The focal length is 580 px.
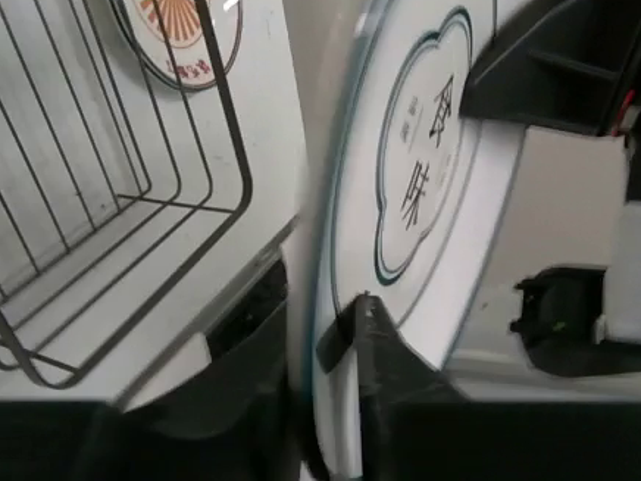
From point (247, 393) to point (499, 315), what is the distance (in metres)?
0.536

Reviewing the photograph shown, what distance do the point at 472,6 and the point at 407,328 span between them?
101 millimetres

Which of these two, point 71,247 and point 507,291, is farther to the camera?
point 507,291

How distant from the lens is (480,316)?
595mm

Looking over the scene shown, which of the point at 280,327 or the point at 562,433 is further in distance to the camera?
the point at 280,327

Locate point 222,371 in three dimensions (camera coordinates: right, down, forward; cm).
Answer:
(-1.5, 2.1, 9.2)

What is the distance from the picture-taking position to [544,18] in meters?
0.189

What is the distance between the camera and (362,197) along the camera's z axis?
5.09 inches

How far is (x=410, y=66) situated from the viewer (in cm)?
13.4

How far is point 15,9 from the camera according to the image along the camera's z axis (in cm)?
41.7

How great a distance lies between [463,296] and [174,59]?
445 millimetres

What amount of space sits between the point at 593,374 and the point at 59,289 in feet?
1.475

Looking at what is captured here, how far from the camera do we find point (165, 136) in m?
0.571

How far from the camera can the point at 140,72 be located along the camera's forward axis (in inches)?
21.09

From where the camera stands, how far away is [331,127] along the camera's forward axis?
0.103 m

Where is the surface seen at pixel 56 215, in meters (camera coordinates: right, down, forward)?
(-0.204, -0.019, 0.458)

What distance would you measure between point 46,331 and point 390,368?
16.81 inches

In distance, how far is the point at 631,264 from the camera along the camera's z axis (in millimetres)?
395

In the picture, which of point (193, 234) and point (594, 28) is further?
point (193, 234)

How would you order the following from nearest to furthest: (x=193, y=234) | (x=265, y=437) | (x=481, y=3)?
(x=265, y=437) → (x=481, y=3) → (x=193, y=234)

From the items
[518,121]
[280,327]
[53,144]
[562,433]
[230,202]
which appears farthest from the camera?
[230,202]

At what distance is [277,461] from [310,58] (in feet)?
2.758

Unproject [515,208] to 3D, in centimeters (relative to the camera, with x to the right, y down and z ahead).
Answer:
(28.9, -4.8, 83.9)
